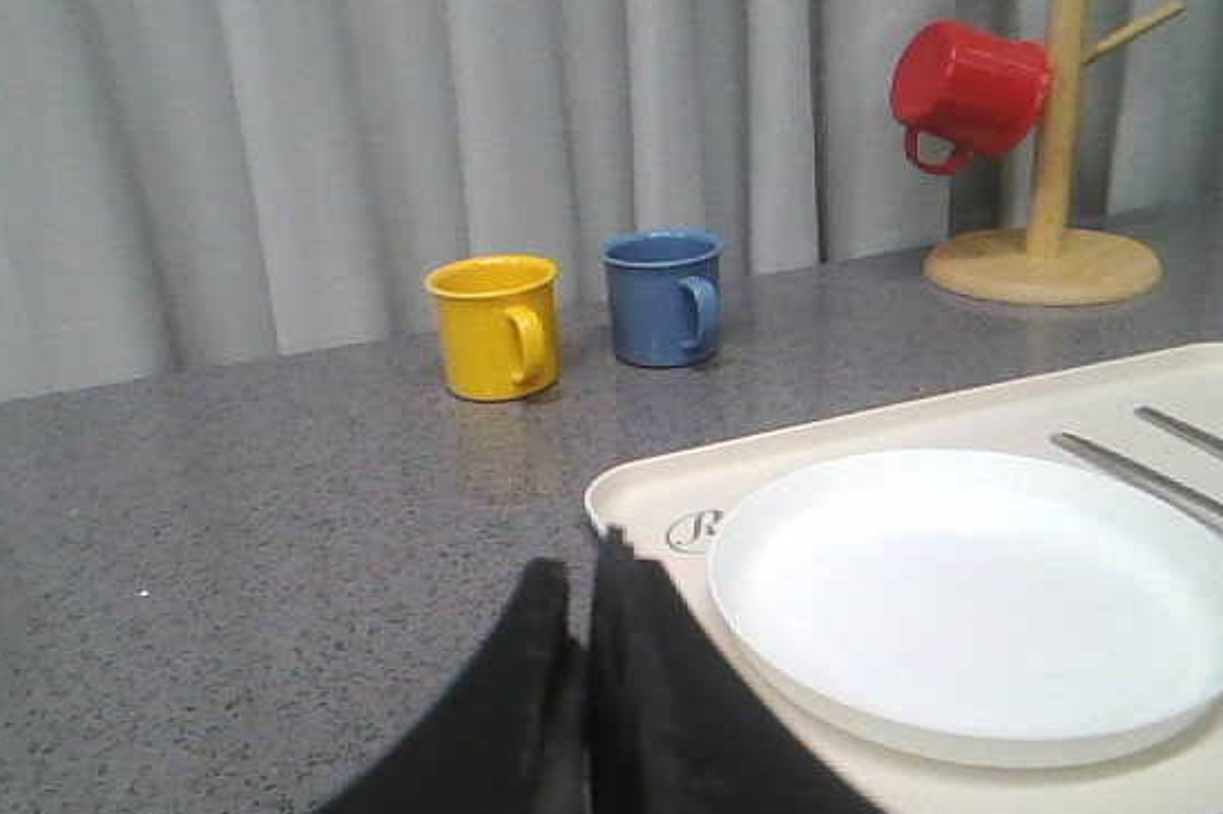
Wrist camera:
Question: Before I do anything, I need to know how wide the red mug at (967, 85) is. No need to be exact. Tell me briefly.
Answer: The red mug at (967, 85) is approximately 9 centimeters in width.

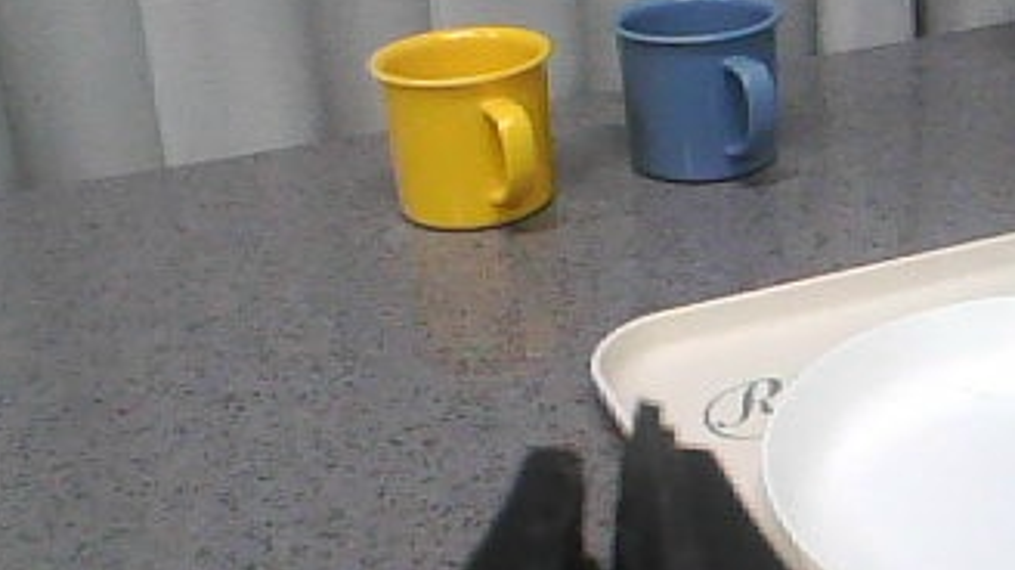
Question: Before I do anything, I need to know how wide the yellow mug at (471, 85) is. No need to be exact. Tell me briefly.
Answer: The yellow mug at (471, 85) is approximately 7 centimeters in width.

